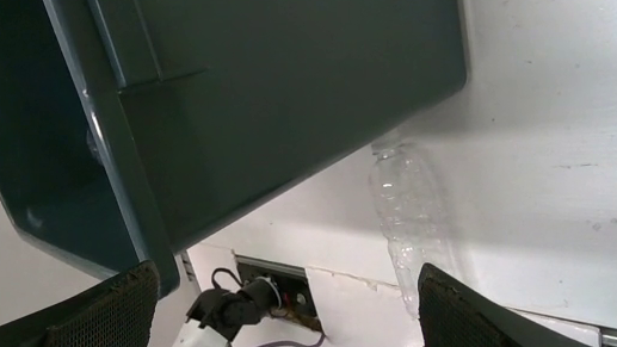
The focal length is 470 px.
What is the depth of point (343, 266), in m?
0.666
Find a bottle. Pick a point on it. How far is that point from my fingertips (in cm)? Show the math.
Where the fingertips would meet: at (287, 270), depth ≈ 14.9 cm
Bottle: at (408, 202), depth ≈ 50.0 cm
Forward = object depth - fingertip depth = 50.0 - 14.9 = 35.1 cm
Right of the fingertips ≈ 11.5 cm
Down from the fingertips ≈ -3.4 cm
Total distance = √(forward² + right² + down²) = √(35.1² + 11.5² + (-3.4)²) = 37.1 cm
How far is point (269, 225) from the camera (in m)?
0.767
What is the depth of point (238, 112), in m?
0.241
